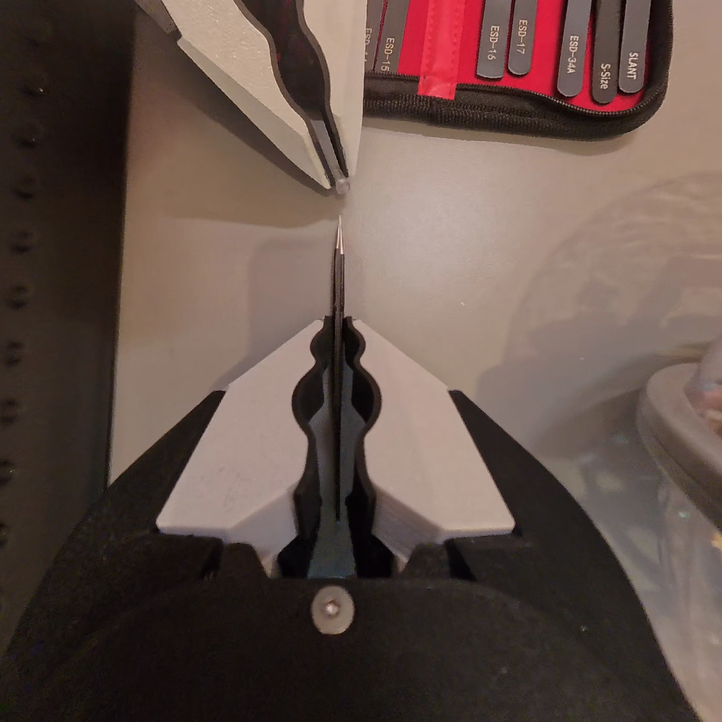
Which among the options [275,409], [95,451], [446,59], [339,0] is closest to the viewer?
[275,409]

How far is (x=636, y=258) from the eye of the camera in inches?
6.42

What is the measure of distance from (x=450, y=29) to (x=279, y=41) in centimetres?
7.5

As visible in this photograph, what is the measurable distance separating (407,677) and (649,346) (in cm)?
16.7

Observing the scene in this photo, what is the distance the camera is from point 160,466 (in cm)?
7.2

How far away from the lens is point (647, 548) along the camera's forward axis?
0.499 ft

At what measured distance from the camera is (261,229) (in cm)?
15.8

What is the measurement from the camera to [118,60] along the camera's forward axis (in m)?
0.154

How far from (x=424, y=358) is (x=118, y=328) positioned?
132 mm

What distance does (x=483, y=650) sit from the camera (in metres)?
0.048

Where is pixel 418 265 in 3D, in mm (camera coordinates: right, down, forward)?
(24, -42, 160)

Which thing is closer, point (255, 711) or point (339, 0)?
point (255, 711)

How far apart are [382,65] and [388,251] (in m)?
0.080

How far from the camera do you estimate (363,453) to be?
0.078 metres

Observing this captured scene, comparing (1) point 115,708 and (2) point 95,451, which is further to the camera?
(2) point 95,451

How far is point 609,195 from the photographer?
165 mm

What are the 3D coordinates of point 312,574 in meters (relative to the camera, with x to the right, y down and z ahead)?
(-0.020, 0.085, 0.147)

